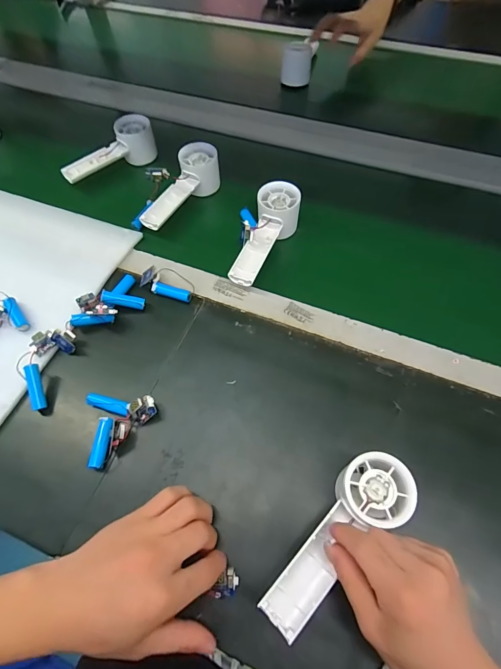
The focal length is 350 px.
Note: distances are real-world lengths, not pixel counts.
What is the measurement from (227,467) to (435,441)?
211 millimetres

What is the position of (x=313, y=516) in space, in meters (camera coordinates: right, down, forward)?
(0.059, 0.171, 0.330)

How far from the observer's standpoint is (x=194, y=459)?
0.358m

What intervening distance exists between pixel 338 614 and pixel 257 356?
0.806 ft

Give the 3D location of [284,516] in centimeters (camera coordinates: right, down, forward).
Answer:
(3.2, 17.2, 33.3)

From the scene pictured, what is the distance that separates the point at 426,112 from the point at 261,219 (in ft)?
3.202

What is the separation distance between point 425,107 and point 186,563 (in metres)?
1.342

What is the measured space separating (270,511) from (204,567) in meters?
0.082

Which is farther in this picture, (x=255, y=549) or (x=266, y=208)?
(x=266, y=208)

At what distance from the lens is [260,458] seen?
0.356 metres

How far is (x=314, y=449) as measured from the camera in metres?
0.356

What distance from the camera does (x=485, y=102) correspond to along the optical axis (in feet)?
3.445

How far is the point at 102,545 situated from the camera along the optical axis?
262 mm

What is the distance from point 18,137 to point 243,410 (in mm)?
760

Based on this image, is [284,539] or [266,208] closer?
[284,539]

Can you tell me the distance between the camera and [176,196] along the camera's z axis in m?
0.525

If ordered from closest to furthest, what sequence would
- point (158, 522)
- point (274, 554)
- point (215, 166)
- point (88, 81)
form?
point (158, 522) < point (274, 554) < point (215, 166) < point (88, 81)

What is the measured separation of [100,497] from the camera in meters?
0.344

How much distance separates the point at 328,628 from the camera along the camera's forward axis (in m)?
0.292

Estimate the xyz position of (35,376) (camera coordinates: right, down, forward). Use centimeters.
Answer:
(-23.7, 4.6, 38.7)

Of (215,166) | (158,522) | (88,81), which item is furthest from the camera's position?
(88,81)

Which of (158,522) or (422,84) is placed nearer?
(158,522)

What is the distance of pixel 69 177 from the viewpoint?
1.808 feet
